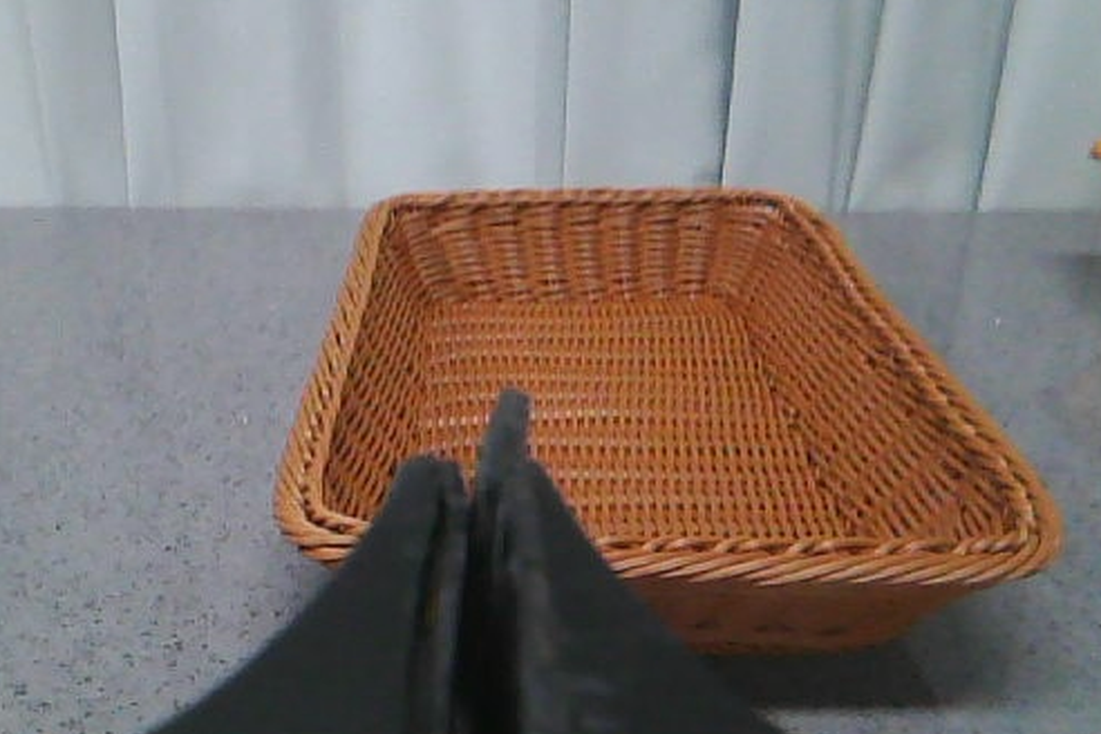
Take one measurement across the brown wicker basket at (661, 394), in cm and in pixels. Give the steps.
True size ≈ 26.8 cm
Opposite edges: (327, 329), (1045, 490)
Apparent size = sqrt((1045 - 327)^2 + (490 - 329)^2) = 736 px
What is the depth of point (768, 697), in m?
0.352
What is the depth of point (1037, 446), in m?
0.494
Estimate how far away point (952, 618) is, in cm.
38.8
